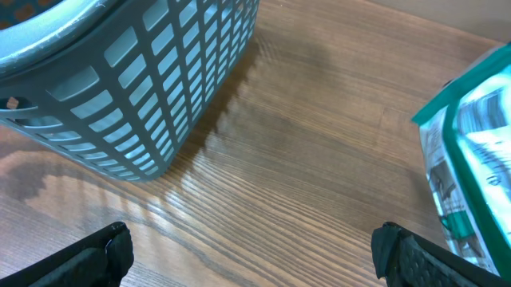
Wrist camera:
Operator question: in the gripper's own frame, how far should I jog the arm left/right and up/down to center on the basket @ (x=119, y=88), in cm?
9.2 centimetres to the left, 3.0 centimetres up
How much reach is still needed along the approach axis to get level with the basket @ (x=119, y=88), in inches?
around 4.0 inches
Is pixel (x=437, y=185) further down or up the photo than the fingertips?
up
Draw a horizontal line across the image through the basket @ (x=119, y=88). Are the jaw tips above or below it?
below
